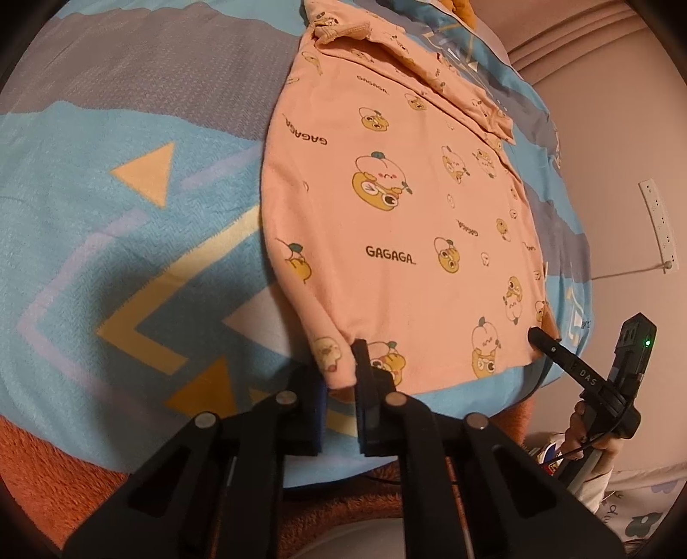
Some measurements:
What depth would a depth sensor at the camera report for the blue blanket located at (129, 215), in metres? Roughly is fine.
0.08 metres.

Give me the range from the camera to the point at (391, 248). [metres] Roughly is fine.
0.14 metres.

Report the depth value at the point at (547, 133). [metres] Roughly is fine.
0.53 metres.

Give the pixel coordinates of a peach shirt.
(399, 207)

